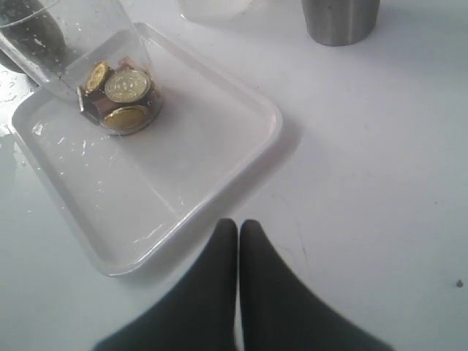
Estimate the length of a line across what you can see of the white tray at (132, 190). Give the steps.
True span: about 18.6 cm
Edges: (56, 200), (236, 80)
Span in pixels = sqrt((236 - 56)^2 + (200 - 80)^2) = 216 px
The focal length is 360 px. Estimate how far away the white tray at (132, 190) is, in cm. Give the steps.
Depth = focal length * true span / span in pixels = 360 * 18.6 / 216 = 31.0 cm
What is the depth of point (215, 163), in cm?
28.9
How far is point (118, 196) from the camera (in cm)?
29.7
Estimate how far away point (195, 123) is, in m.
0.317
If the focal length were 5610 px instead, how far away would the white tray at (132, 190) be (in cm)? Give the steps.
Depth = focal length * true span / span in pixels = 5610 * 18.6 / 216 = 483.1 cm
